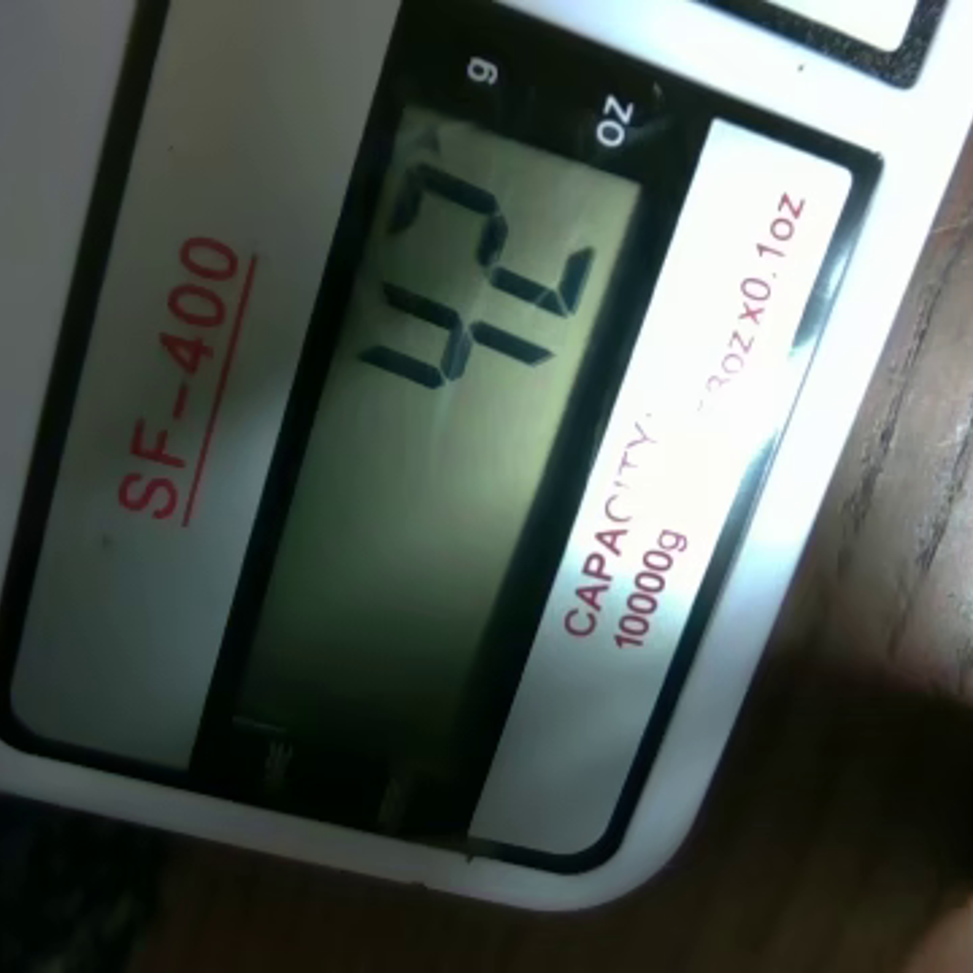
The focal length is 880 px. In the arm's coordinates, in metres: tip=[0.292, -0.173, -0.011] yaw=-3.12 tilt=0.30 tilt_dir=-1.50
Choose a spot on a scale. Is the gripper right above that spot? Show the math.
Scale: at (304, 328)
Where the gripper would land: (574, 798)
Offset right in the picture: about -0.021 m
Offset up in the picture: about 0.049 m
Picture right, in the arm's axes = (cos(yaw), sin(yaw)) = (cos(-3.12), sin(-3.12)) = (-1.000, -0.022)
Picture up, in the arm's axes = (-sin(yaw), cos(yaw)) = (0.022, -1.000)
Move = offset right * picture right + offset up * picture up = -0.021 * (-1.000, -0.022) + 0.049 * (0.022, -1.000) = (0.022, -0.049) m
New position = tip + move = (0.292, -0.173) + (0.022, -0.049) = (0.314, -0.222) m
Length of the move = sqrt(0.022^2 + (-0.049)^2) = 0.054 m
Lined up (within 0.02 m)? 0.054 >= 0.02, so no
